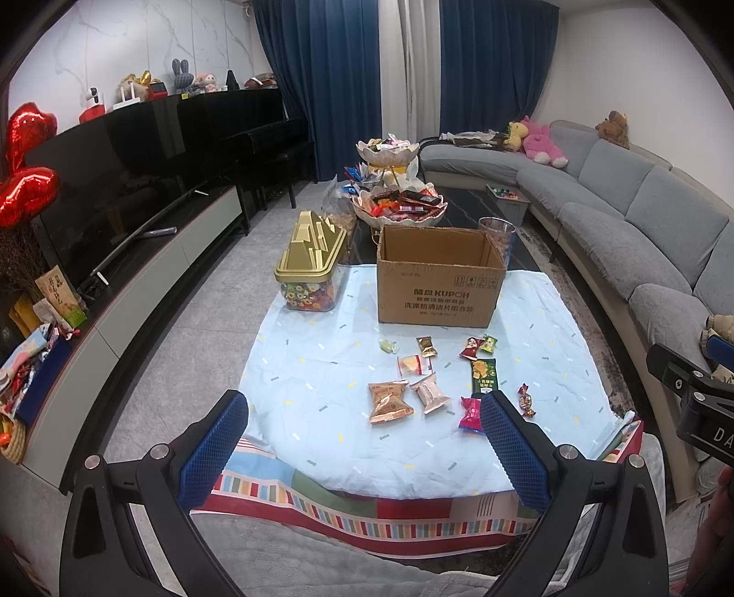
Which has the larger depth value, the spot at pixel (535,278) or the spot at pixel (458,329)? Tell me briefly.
The spot at pixel (535,278) is further.
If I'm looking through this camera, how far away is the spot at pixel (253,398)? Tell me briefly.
The camera is 0.456 m from the spot at pixel (253,398).
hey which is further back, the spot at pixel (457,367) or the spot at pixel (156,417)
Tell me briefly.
Probably the spot at pixel (156,417).
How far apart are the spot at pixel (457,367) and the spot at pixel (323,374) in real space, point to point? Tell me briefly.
Estimated: 0.241 m.
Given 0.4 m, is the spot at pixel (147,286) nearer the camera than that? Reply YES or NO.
NO
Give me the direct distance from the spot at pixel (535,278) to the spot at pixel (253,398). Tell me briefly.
Best guess: 0.735 m.
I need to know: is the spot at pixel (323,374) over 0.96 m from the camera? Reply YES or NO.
NO
